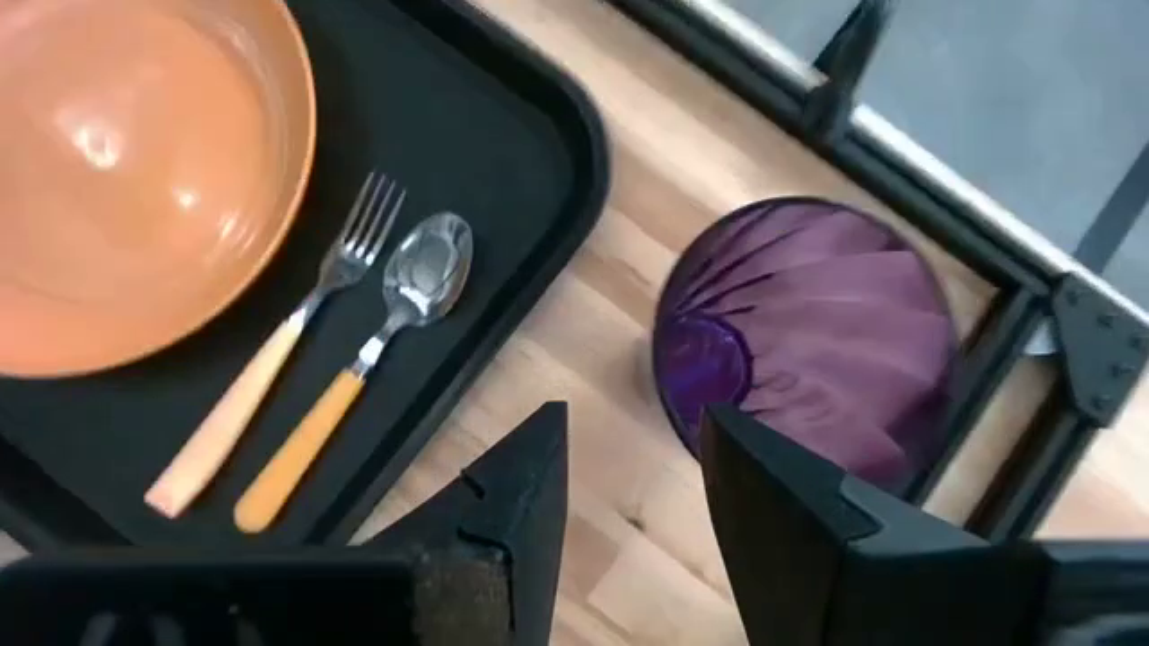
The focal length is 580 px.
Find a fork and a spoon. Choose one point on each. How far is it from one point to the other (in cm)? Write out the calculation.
Fork: pixel (352, 252), depth ~ 32.0 cm
Spoon: pixel (428, 266), depth ~ 30.9 cm
Difference across the image ~ 4.6 cm
Depth difference = 32.0 - 30.9 = 1.1 cm
Straight-line distance = sqrt(difference across the image**2 + depth difference**2) = sqrt(4.6**2 + 1.1**2) = 4.7 cm
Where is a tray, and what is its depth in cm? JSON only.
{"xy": [449, 108], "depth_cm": 33.5}
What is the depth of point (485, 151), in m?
0.33
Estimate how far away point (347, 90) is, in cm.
33.4
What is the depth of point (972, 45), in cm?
128.9
